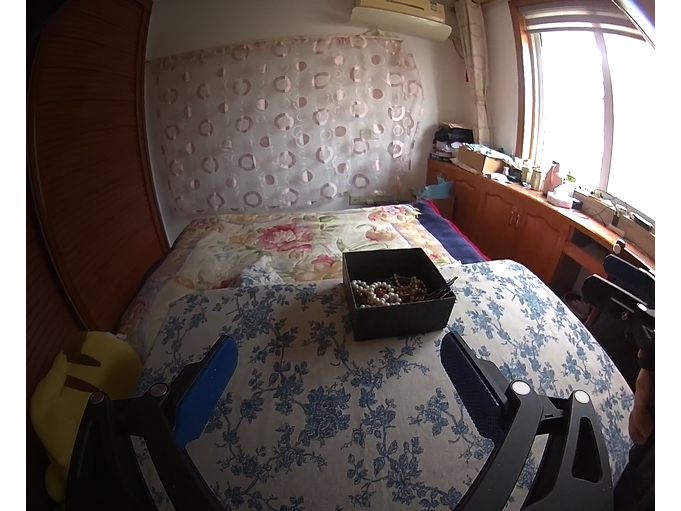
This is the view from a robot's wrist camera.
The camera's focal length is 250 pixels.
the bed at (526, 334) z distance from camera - 28.6 cm
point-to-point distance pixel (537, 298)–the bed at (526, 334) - 11.5 cm
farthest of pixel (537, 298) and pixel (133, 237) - pixel (133, 237)
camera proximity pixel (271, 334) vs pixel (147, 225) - pixel (271, 334)
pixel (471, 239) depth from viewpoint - 174.1 cm
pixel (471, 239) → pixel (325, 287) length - 169.2 cm
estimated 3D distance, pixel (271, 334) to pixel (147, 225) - 109.4 cm
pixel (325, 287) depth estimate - 40.1 cm
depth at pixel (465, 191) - 174.7 cm
